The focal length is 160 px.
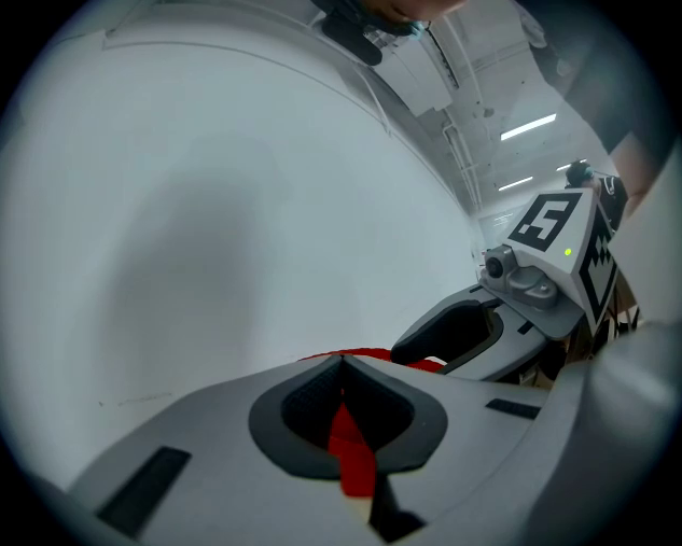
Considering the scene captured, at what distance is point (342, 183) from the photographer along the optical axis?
464 millimetres

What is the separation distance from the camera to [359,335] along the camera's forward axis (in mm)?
381

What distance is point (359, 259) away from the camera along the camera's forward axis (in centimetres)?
43.9

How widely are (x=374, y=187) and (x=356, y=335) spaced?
0.536 m

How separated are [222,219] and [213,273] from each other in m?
0.097

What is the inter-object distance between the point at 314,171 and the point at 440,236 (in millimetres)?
1070

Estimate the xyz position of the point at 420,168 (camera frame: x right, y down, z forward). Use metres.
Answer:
(0.726, -0.957, 1.254)

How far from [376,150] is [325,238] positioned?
2.226 feet

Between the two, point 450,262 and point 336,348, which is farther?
point 450,262

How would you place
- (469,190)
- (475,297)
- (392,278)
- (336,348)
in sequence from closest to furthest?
(475,297)
(336,348)
(392,278)
(469,190)

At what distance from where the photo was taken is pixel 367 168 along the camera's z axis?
59.5 centimetres

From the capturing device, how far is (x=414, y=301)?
1.974ft

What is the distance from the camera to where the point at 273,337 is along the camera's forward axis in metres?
0.254

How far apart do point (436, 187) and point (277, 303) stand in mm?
1977

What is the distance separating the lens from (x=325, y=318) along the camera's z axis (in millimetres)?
330

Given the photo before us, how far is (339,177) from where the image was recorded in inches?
18.32

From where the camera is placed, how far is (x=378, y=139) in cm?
78.3

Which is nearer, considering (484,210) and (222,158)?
(222,158)

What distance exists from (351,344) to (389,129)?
1.352 metres

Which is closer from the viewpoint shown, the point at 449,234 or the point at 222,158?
the point at 222,158

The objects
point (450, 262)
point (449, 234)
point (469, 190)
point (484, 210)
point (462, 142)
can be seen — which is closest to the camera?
point (450, 262)

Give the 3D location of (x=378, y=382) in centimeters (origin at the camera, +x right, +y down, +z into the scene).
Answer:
(1.8, 5.3, 6.9)

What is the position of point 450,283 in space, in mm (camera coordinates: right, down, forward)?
(798, 78, 1053)
